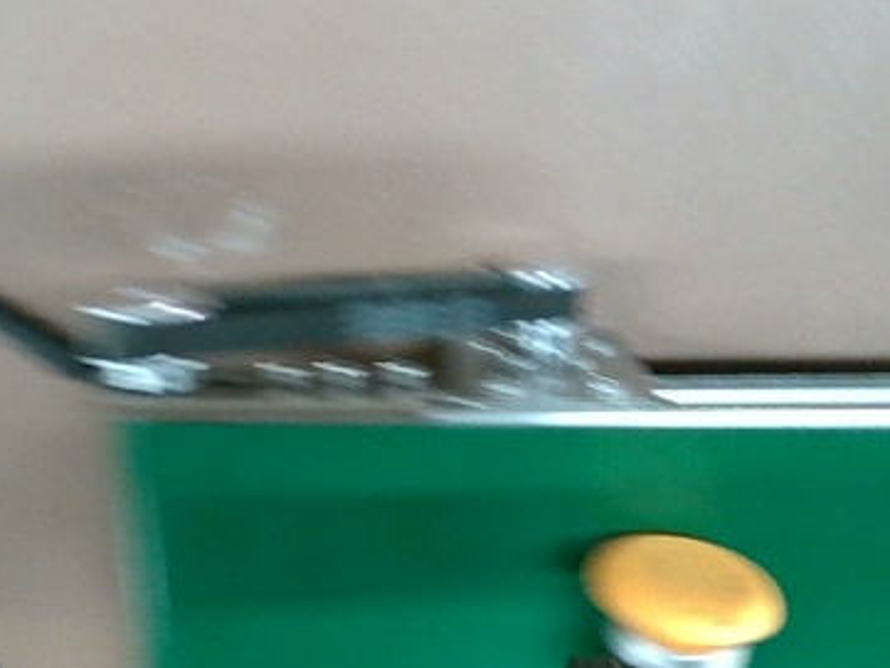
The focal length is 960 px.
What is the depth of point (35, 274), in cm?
29.5
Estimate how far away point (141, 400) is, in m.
0.234
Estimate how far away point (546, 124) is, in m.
0.274
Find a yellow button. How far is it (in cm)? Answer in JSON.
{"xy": [679, 592], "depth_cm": 22.3}
